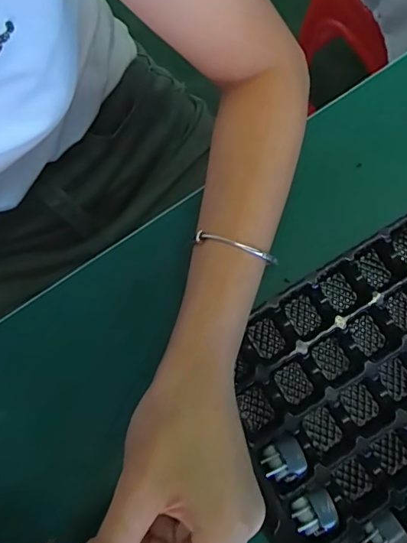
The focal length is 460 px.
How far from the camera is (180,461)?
9.04 inches

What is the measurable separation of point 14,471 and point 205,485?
0.549 feet

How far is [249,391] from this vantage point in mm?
348

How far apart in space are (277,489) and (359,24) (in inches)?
30.03

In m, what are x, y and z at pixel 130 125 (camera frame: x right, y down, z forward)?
(-0.068, -0.151, 0.478)

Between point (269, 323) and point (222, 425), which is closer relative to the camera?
point (222, 425)

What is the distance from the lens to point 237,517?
0.222 metres

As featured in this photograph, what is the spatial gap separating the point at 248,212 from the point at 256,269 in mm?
37

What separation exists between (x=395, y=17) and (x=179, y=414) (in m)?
0.645

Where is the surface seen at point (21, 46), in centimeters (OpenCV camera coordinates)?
(-8.6, -11.2, 23.7)

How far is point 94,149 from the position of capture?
0.453 m

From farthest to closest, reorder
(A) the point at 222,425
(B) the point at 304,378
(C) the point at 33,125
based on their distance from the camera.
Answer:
(B) the point at 304,378
(C) the point at 33,125
(A) the point at 222,425

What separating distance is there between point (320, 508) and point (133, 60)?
1.401 ft

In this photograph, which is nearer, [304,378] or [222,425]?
[222,425]

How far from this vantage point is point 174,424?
9.42 inches

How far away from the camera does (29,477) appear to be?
33.0cm

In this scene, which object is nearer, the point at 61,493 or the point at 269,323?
the point at 61,493

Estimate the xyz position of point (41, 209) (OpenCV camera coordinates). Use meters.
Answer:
(-0.142, -0.060, 0.453)

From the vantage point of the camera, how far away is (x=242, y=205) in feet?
0.974

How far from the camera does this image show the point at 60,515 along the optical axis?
29.9cm

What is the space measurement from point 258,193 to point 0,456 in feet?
0.814

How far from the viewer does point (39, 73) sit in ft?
0.885

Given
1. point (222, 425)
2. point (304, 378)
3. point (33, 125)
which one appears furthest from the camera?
point (304, 378)
